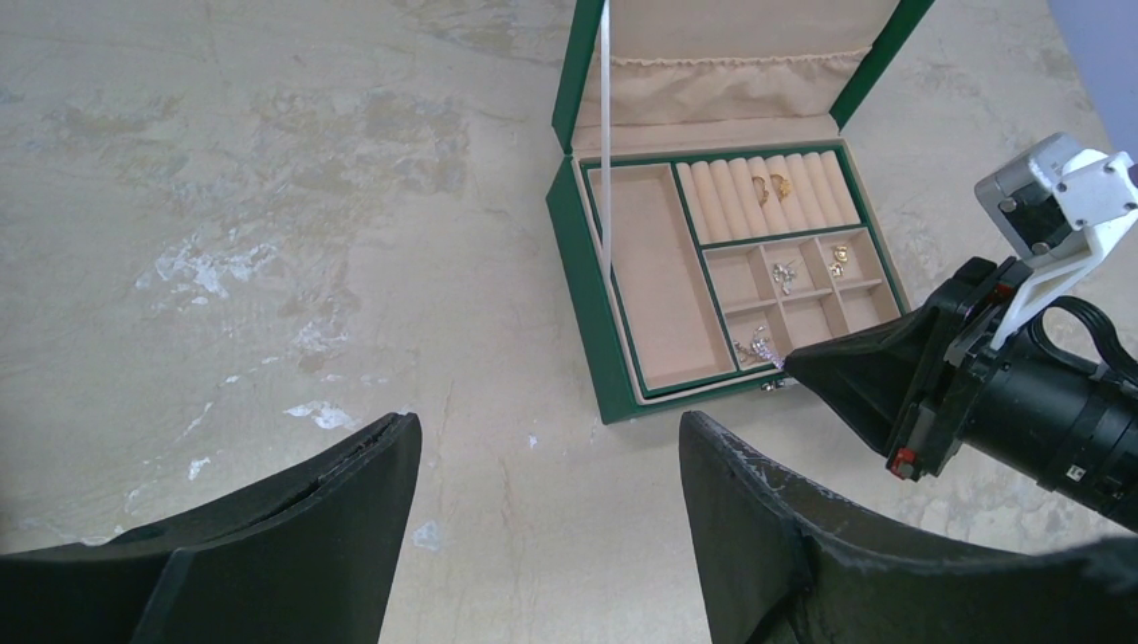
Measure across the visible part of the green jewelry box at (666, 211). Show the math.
Real size ≈ 23.8 cm
Edges: (550, 211), (871, 211)
Size in pixels = 871 - 550 = 321 px
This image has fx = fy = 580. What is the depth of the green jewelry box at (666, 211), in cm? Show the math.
Depth = focal length × real size / size in pixels = 580 × 23.8 / 321 = 43.0 cm
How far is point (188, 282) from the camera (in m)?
0.344
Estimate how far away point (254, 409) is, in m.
0.334
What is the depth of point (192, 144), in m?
0.368
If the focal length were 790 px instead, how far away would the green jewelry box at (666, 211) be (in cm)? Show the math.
Depth = focal length × real size / size in pixels = 790 × 23.8 / 321 = 58.6 cm
